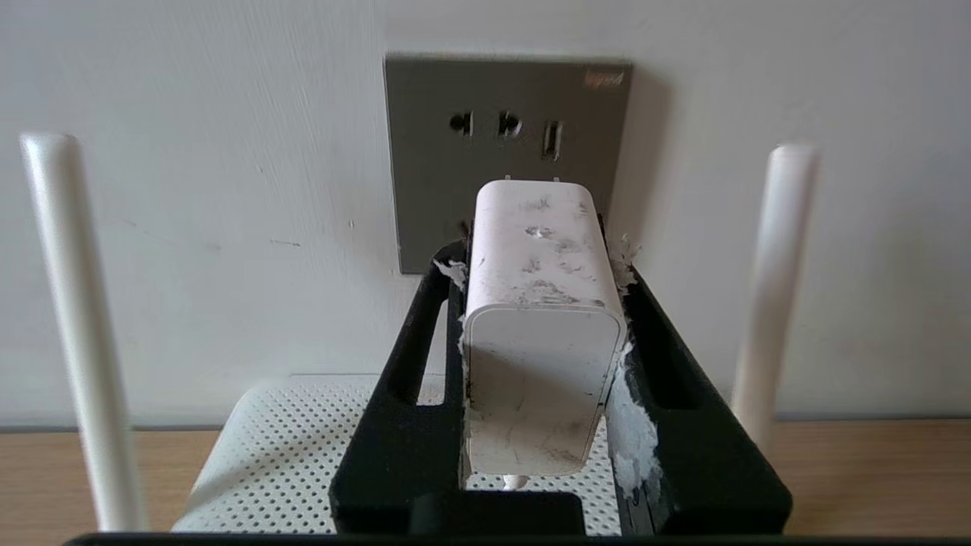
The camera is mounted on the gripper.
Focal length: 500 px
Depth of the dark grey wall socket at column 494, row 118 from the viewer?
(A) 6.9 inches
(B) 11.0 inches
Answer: A
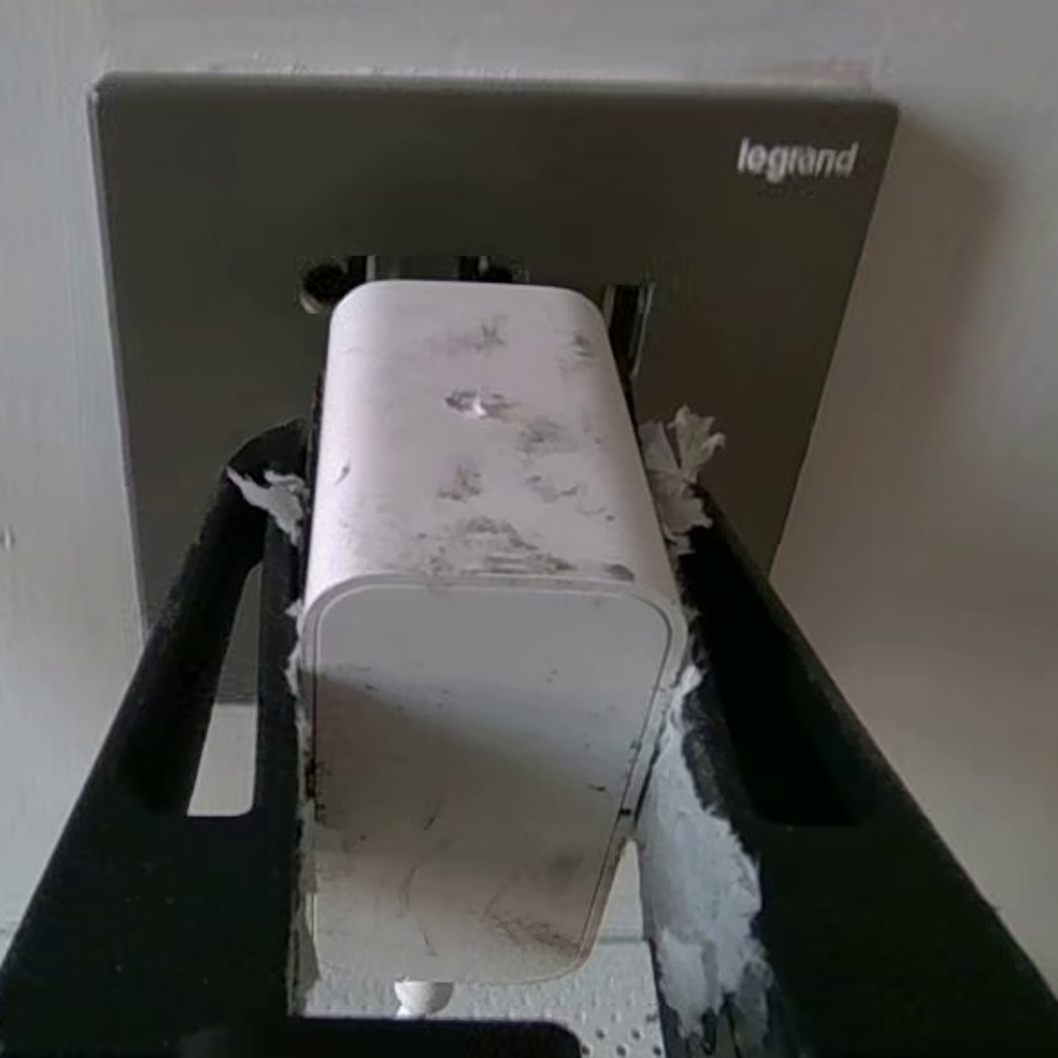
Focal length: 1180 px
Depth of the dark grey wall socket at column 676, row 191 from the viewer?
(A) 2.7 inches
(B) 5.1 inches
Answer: B
